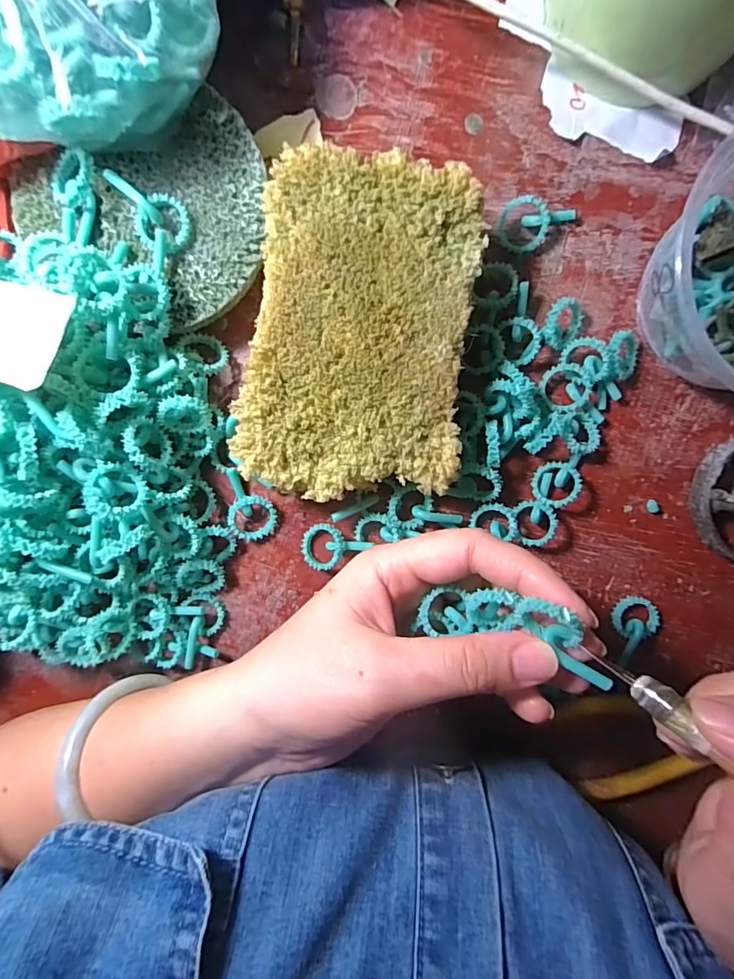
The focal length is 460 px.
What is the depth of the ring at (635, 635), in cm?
24.1
